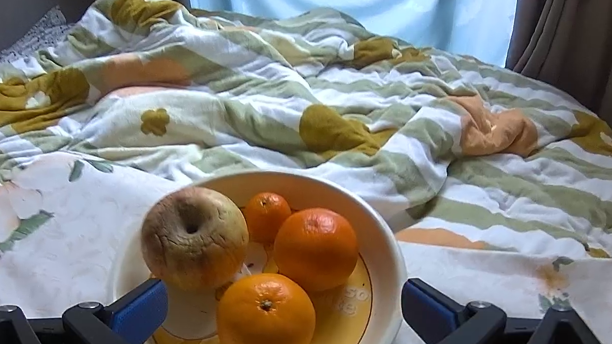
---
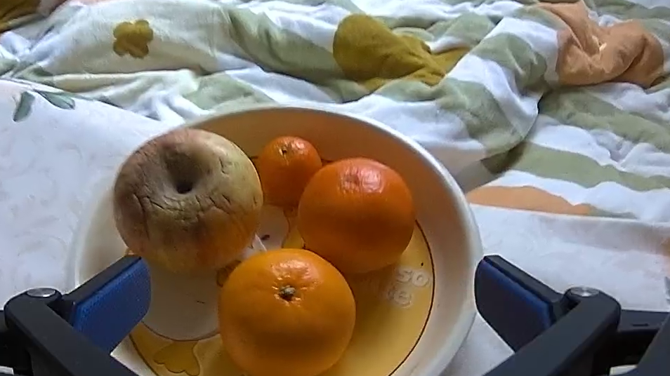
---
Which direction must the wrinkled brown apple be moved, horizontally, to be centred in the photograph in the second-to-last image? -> Right.
